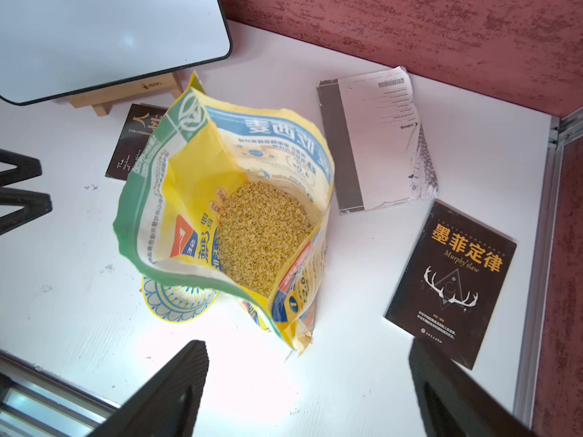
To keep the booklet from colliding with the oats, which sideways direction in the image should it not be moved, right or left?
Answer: left
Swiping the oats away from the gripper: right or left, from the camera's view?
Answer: left
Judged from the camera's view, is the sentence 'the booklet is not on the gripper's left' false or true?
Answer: true
